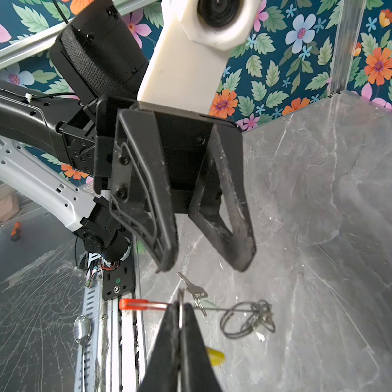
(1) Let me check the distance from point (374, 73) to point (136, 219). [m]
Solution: 0.806 m
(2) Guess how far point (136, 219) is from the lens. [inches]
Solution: 4.8 in
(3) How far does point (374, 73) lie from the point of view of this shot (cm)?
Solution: 64.0 cm
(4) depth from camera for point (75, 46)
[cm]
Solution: 16.5 cm
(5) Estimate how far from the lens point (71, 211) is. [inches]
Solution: 14.6 in
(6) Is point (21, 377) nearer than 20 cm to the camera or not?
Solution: no
